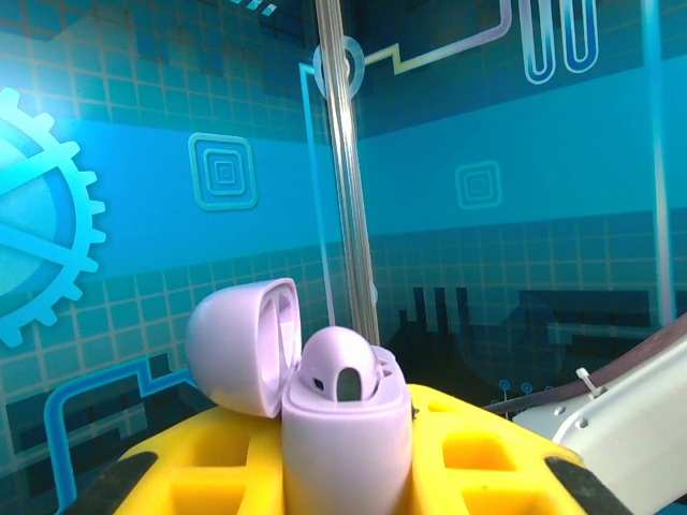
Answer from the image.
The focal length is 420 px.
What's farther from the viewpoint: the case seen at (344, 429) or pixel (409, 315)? Probably pixel (409, 315).
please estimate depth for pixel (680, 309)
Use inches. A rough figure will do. Somewhere near 22 inches.
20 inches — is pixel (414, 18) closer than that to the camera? No.
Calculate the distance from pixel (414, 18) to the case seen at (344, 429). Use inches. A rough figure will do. Straight line: 32 inches.
